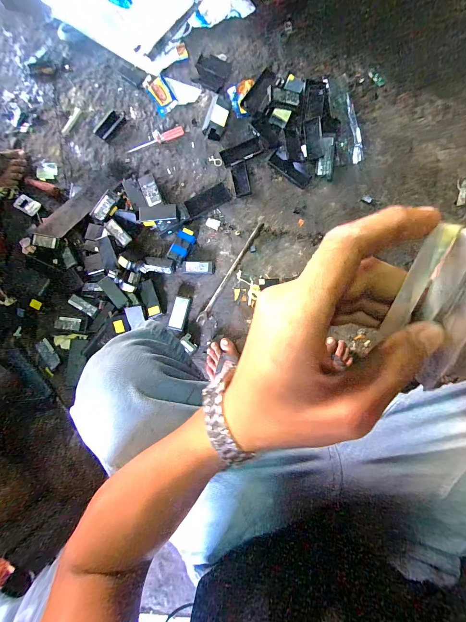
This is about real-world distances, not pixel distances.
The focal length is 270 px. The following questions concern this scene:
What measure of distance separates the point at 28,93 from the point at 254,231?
0.871 meters

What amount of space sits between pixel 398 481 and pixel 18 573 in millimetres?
621

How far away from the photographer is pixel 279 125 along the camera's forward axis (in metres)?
0.772

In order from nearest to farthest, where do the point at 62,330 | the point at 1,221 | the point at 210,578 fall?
1. the point at 210,578
2. the point at 62,330
3. the point at 1,221

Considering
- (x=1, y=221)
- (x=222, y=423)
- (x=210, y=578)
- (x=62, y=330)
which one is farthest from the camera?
(x=1, y=221)

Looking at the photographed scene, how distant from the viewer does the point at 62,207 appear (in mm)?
794

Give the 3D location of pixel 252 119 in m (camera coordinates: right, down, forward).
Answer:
(0.057, -0.558, 0.792)

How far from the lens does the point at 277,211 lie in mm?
767

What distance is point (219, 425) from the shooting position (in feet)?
0.557

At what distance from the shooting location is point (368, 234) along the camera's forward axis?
120mm

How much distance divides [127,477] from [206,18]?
3.998 feet

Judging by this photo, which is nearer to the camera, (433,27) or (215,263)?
(215,263)

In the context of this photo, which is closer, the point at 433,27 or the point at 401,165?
the point at 401,165

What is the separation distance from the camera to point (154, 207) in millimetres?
771

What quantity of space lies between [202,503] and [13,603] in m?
0.449

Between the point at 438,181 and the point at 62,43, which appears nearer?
the point at 438,181

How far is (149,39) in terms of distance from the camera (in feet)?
2.803

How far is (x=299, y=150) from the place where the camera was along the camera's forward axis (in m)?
0.762

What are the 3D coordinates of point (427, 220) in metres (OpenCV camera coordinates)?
(0.089, -0.041, 0.124)

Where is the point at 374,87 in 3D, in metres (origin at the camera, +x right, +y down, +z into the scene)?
(0.408, -0.645, 0.784)

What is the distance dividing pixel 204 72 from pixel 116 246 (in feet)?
2.035

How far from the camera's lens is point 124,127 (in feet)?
2.756

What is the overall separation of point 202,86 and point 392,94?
55.9cm
